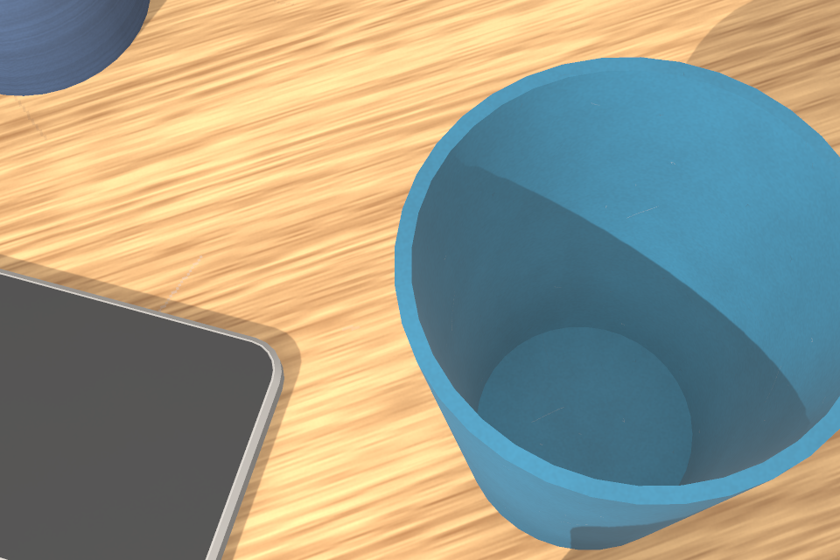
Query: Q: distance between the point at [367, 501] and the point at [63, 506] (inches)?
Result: The direct distance between the point at [367, 501] and the point at [63, 506] works out to 2.9 inches.
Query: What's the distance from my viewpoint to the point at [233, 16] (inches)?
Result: In camera coordinates, the point at [233, 16] has a depth of 13.7 inches.
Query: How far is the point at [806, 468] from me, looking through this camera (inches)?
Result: The point at [806, 468] lies at roughly 11.2 inches from the camera.
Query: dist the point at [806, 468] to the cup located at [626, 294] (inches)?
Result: Straight-line distance, the point at [806, 468] to the cup located at [626, 294]: 2.5 inches.
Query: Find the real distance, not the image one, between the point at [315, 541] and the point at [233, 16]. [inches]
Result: A straight line from the point at [315, 541] to the point at [233, 16] would be 6.3 inches long.
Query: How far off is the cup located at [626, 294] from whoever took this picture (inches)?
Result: The z-distance from the camera to the cup located at [626, 294] is 11.1 inches.
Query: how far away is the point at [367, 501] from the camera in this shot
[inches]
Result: From where the picture was taken, the point at [367, 501] is about 11.2 inches away.
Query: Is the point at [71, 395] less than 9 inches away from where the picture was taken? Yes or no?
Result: no
